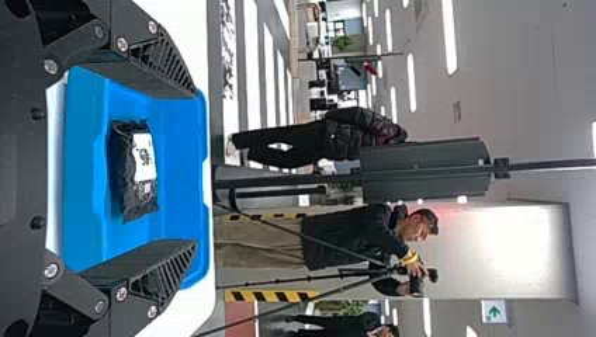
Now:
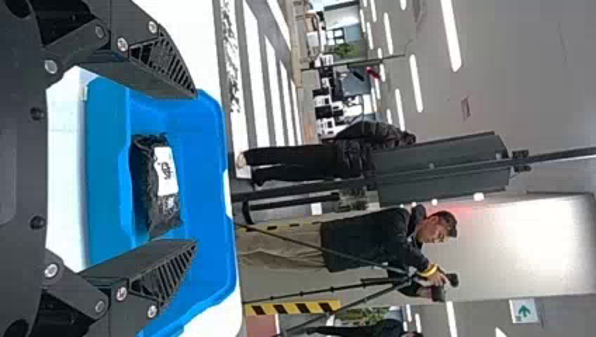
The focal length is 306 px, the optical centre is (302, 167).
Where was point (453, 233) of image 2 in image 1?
[435, 231]
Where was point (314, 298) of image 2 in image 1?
[291, 287]
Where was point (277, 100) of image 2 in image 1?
[272, 89]
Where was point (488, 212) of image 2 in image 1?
[469, 215]
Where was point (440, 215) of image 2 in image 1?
[422, 213]
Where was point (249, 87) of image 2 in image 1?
[244, 75]
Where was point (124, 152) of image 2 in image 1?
[101, 137]
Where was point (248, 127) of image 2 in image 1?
[239, 113]
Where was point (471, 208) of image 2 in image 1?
[453, 210]
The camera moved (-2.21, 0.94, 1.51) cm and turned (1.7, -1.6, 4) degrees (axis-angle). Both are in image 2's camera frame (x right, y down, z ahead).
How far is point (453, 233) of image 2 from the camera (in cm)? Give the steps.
Match in image 1: (435, 231)
Lens distortion: small
Without the rotation = (435, 231) rotated by (-1.7, 1.6, -4) degrees = (451, 231)
Shift in x = 451 − 453 = -2 px, too small to triangulate
Depth by eye ≈ 199.9 cm
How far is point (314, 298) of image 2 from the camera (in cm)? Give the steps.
Match in image 1: (291, 287)
Lens distortion: small
Without the rotation = (291, 287) rotated by (-1.7, 1.6, -4) degrees = (308, 298)
Shift in x = 308 − 314 = -6 px, too small to triangulate
Depth by eye ≈ 247.0 cm
